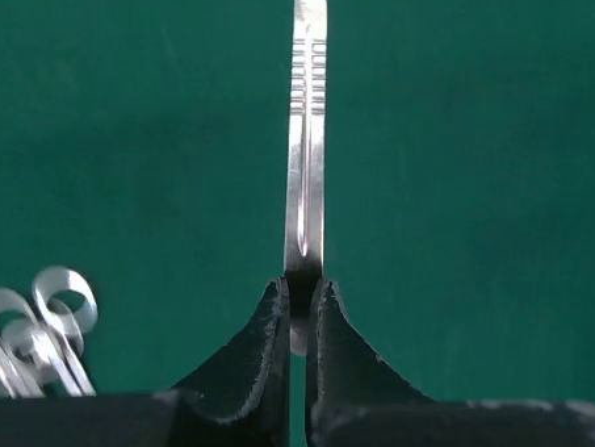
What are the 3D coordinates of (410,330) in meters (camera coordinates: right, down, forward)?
(0.060, 0.057, 0.272)

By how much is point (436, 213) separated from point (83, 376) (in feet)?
0.649

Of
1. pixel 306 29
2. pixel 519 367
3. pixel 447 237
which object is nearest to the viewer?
pixel 306 29

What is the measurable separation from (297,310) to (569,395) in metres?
0.240

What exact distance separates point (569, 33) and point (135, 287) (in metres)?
0.246

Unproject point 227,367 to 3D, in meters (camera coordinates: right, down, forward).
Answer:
(-0.011, 0.024, 0.088)

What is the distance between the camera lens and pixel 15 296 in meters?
0.259

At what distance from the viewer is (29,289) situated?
25.9 cm

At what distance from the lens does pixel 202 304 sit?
0.867 feet

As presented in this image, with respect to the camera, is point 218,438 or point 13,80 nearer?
point 218,438

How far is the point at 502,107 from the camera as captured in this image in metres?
0.242

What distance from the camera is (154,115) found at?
239mm

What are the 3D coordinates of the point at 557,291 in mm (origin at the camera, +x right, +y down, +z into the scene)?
(141, 37, 268)

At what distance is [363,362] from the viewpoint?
0.288ft

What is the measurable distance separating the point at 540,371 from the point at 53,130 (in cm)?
28.1

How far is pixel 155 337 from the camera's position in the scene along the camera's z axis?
0.880 ft

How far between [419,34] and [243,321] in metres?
0.166

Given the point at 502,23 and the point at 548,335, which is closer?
the point at 502,23

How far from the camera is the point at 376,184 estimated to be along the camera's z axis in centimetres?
25.0

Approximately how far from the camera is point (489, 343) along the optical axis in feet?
0.902

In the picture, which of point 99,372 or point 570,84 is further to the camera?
point 99,372

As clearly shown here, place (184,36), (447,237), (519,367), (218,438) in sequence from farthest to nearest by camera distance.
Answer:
(519,367) → (447,237) → (184,36) → (218,438)

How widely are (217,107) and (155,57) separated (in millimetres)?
35
